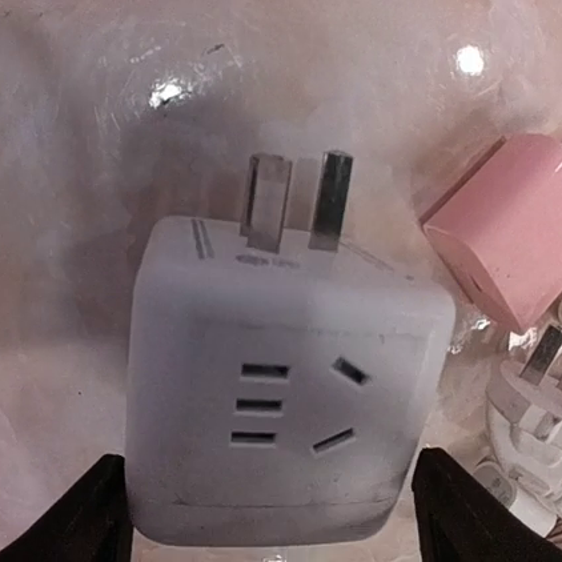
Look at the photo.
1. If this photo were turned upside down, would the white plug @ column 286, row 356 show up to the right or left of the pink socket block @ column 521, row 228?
right
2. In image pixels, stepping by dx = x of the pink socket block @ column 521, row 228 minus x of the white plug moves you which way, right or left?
right
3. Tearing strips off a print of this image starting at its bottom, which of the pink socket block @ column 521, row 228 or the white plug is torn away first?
the white plug
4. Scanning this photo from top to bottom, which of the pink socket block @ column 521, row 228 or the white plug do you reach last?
the white plug
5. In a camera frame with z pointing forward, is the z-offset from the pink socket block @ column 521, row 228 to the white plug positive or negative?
negative
